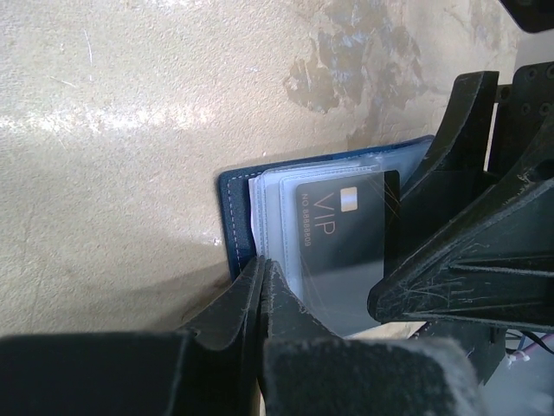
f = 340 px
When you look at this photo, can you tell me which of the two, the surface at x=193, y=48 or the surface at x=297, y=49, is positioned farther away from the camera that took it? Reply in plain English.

The surface at x=297, y=49 sits farther back.

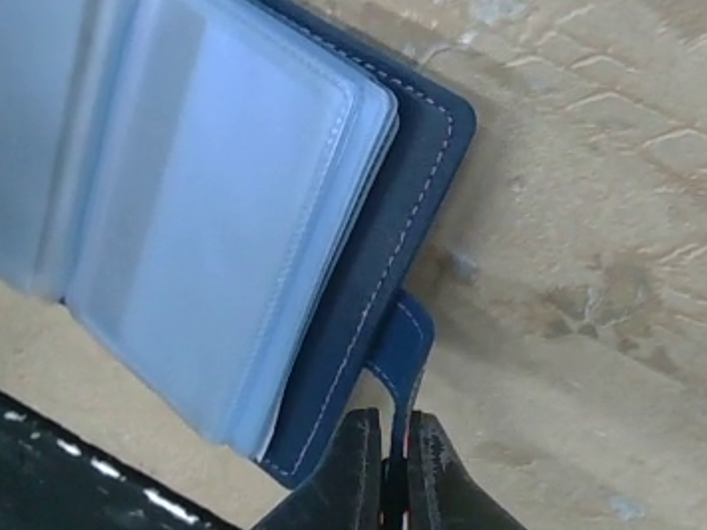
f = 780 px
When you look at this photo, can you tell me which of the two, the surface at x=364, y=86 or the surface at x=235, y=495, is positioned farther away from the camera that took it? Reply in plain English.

The surface at x=235, y=495 sits farther back.

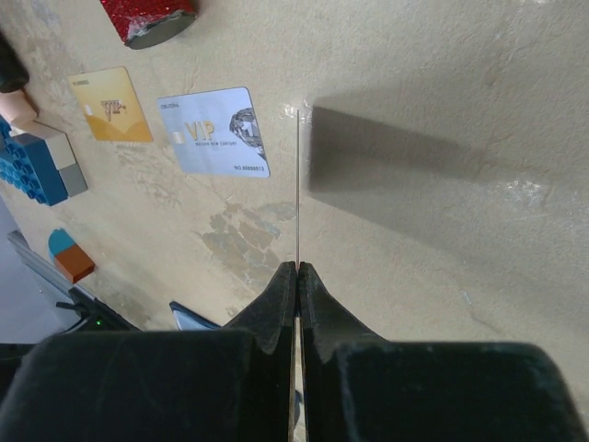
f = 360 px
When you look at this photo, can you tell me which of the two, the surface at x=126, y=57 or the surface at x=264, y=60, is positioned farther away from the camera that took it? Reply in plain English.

The surface at x=126, y=57 sits farther back.

